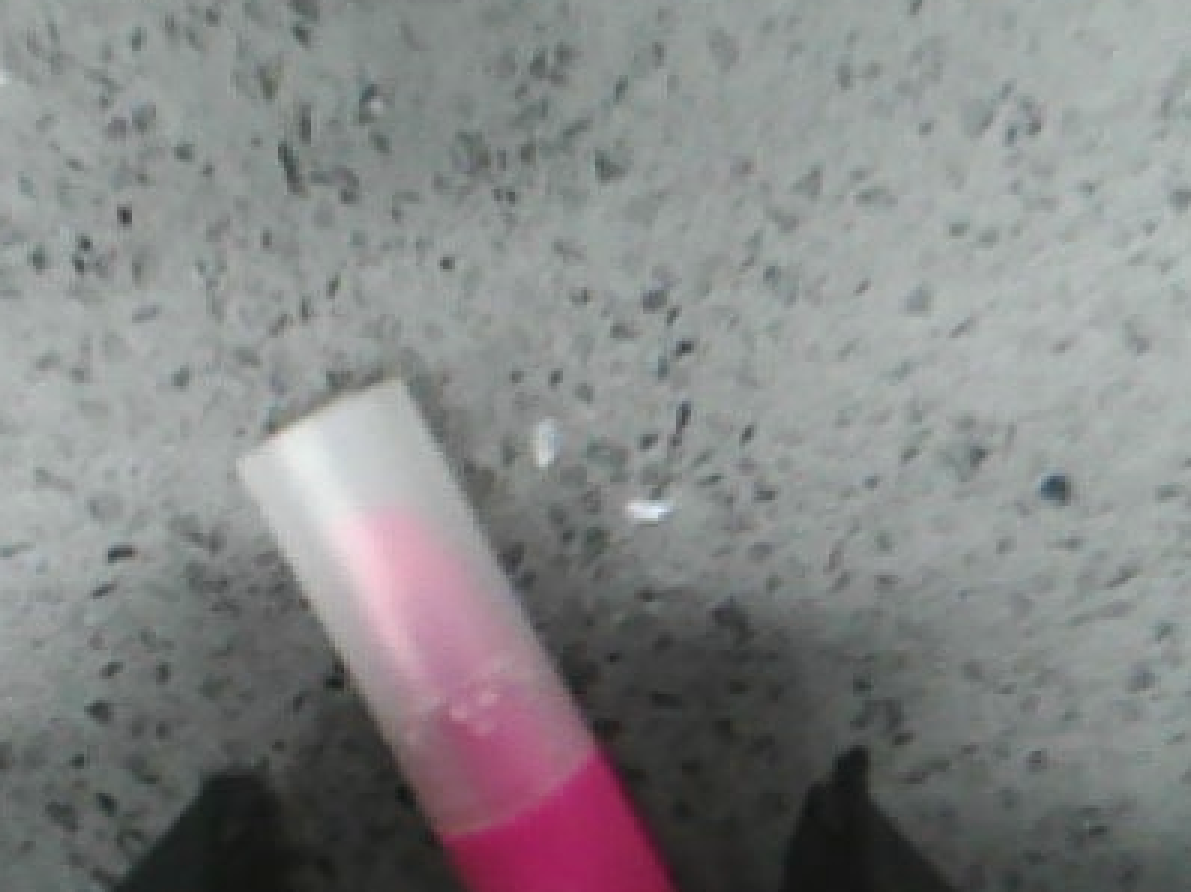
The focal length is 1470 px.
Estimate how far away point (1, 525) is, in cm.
12.8
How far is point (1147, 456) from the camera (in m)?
0.135
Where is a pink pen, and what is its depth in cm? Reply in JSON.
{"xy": [375, 528], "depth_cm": 11.9}
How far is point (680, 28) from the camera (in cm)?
13.3
